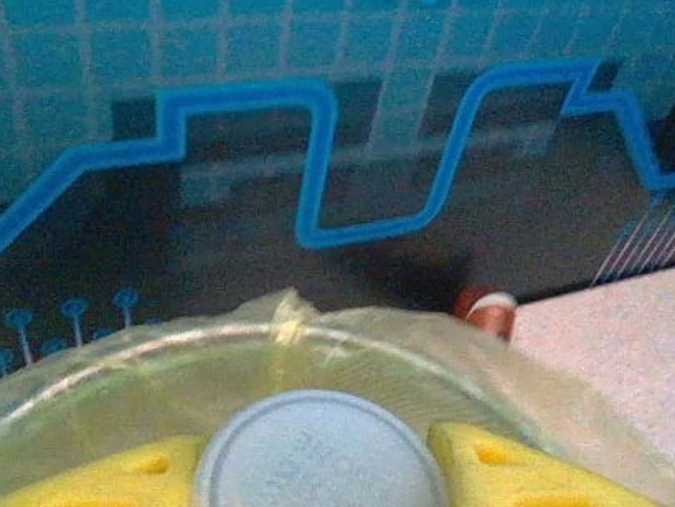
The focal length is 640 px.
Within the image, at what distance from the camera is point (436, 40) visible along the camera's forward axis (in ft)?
1.37

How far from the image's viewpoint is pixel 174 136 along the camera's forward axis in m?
0.39

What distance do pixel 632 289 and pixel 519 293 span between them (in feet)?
0.53

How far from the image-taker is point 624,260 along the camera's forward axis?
744 millimetres

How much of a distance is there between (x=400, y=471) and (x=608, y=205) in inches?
24.83

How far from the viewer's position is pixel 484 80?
46.0 centimetres

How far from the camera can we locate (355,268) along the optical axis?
1.812 feet

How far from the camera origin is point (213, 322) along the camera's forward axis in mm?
269

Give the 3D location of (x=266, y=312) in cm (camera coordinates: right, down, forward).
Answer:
(-3.1, 2.5, 27.5)

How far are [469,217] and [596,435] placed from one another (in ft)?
1.14

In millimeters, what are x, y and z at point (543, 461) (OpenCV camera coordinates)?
(25, 25, 80)

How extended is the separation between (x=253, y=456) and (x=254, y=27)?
321mm

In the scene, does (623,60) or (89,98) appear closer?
(89,98)

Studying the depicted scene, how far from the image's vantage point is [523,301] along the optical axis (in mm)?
716

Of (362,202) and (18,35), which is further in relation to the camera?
(362,202)

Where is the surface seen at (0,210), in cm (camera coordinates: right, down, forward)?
(-20.1, -2.6, 37.2)

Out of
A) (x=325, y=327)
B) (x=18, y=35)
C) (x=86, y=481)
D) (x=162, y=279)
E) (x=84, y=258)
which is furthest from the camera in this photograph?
(x=162, y=279)

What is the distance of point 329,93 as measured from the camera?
1.350 feet

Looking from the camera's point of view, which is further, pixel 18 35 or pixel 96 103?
pixel 96 103

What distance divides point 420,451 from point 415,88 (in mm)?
387

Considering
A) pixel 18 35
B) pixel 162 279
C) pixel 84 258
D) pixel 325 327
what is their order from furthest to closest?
1. pixel 162 279
2. pixel 84 258
3. pixel 18 35
4. pixel 325 327

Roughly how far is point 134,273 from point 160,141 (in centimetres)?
11.3

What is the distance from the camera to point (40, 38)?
31.1cm
